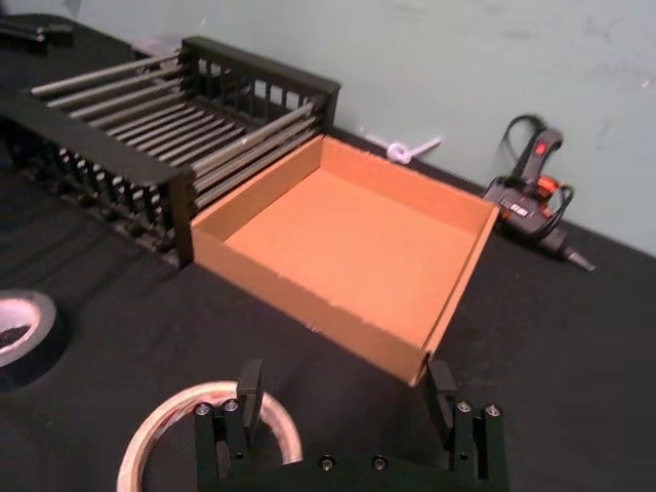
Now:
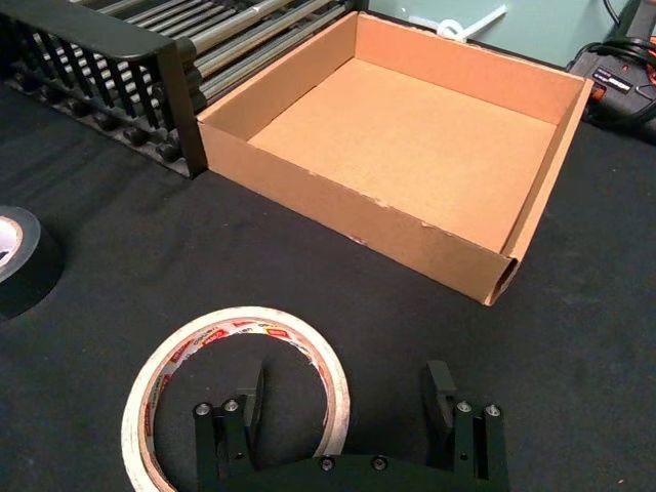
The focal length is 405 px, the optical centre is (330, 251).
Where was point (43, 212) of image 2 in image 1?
[50, 293]
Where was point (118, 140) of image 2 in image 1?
[118, 232]
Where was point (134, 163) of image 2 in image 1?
[131, 252]
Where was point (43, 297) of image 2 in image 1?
[49, 369]
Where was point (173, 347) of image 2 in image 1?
[162, 415]
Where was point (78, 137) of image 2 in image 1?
[82, 226]
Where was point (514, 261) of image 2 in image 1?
[428, 353]
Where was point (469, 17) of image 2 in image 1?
[412, 143]
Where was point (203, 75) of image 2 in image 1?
[199, 191]
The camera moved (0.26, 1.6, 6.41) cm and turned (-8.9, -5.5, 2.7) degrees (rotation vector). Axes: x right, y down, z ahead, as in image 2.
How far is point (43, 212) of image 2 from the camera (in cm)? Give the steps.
Same point in image 1: (50, 293)
Lens distortion: small
Without the rotation = (50, 293) rotated by (8.9, 5.5, -2.7) degrees = (106, 241)
Parallax in x = 106 - 43 = 63 px
Pixels from centre = 106 - 330 = -224 px
Depth = (focal length * move right - pixels from centre * move ahead) / parallax = (405 * 0.26 - (-224) * 6.41) / 63 = (105.3 - (-1435.84)) / 63 = 1541.14 / 63 = 24.5 cm
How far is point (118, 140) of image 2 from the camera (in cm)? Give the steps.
Same point in image 1: (118, 232)
Lens distortion: small
Without the rotation = (118, 232) rotated by (8.9, 5.5, -2.7) degrees = (160, 179)
Parallax in x = 160 - 118 = 42 px
Pixels from centre = 160 - 330 = -170 px
Depth = (focal length * move right - pixels from centre * move ahead) / parallax = (405 * 0.26 - (-170) * 6.41) / 42 = (105.3 - (-1089.7)) / 42 = 1195 / 42 = 28.5 cm
